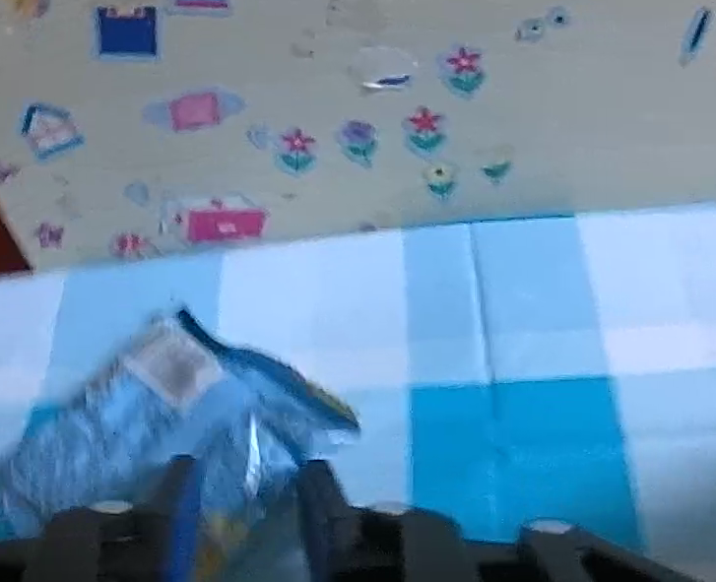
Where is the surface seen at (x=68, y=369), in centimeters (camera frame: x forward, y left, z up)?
(20.5, 8.5, -2.3)

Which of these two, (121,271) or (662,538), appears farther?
(121,271)

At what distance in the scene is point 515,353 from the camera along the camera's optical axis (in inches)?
7.54

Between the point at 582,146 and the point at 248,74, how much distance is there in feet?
0.321

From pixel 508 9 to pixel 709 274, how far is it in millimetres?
96

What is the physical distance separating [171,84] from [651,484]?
0.521ft

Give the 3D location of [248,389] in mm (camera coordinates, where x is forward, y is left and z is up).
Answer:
(174, 26, -24)

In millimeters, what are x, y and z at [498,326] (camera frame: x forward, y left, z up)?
(198, -38, -9)

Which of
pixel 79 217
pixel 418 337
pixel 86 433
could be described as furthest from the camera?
pixel 79 217

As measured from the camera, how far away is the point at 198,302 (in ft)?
0.708

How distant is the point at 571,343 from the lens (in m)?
0.192

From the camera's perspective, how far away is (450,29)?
0.180m

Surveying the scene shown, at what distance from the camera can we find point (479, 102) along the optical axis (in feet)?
0.645

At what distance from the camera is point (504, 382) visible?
0.609 feet

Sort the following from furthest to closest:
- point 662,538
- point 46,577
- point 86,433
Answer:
point 86,433, point 662,538, point 46,577

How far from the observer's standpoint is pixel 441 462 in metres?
0.173

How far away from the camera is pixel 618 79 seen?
0.625 ft

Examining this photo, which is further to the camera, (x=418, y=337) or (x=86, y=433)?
(x=418, y=337)

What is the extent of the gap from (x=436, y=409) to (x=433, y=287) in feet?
0.133

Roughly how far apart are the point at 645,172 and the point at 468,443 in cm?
10.3

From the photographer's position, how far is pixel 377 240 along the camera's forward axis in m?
0.223

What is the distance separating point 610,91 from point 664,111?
0.065 feet
